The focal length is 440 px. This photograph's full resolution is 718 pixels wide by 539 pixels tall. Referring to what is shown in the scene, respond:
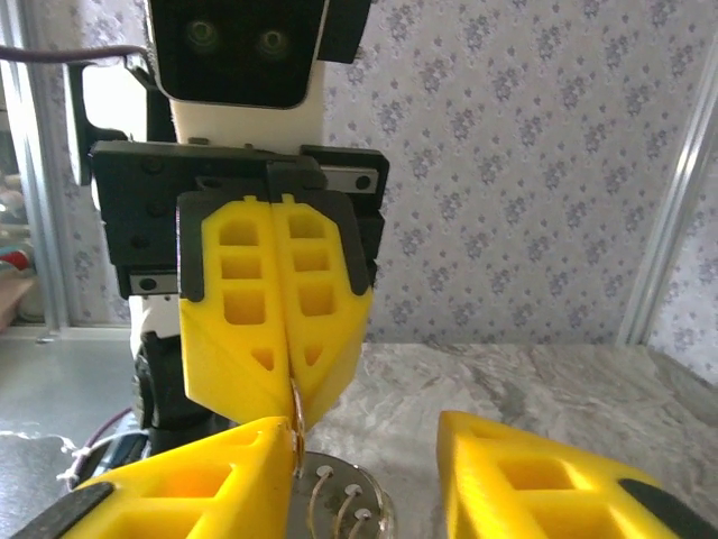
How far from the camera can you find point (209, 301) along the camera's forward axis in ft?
0.35

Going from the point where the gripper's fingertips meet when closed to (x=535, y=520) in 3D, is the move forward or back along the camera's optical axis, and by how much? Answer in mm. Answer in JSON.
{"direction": "back", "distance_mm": 36}

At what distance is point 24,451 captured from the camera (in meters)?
0.44

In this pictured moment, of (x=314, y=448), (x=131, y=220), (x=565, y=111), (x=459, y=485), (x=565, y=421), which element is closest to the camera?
(x=459, y=485)

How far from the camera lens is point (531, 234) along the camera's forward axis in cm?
76.4

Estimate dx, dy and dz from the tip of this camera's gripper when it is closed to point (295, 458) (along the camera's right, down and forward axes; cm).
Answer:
(-1.6, 0.8, 0.6)

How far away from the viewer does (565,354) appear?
0.74 m

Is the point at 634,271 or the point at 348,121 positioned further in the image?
the point at 634,271

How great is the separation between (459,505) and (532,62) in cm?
73.3

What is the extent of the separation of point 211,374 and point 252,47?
88mm

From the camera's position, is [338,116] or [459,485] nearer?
[459,485]

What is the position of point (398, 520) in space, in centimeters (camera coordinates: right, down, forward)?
(3.6, 23.4, 40.6)

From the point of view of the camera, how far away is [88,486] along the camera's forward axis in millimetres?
65

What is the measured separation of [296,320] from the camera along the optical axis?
110 millimetres

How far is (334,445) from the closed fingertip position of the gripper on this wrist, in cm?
43.2

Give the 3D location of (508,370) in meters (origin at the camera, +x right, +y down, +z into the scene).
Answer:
(0.230, 0.155, 0.679)

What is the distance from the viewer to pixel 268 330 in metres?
0.11

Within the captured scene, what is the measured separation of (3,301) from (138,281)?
0.70m

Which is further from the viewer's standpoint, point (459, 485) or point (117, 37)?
point (117, 37)

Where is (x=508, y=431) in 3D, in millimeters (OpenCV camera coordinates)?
(27, 30, 81)

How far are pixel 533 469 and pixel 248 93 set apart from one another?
0.400ft

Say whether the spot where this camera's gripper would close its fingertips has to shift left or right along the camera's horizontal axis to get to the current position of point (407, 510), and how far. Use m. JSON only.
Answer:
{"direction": "right", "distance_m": 0.044}

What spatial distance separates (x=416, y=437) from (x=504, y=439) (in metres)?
0.47

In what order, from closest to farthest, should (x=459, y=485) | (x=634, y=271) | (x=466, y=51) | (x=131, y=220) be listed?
(x=459, y=485)
(x=131, y=220)
(x=466, y=51)
(x=634, y=271)

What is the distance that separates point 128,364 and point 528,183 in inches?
26.63

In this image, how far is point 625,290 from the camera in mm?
832

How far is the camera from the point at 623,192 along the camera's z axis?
762 mm
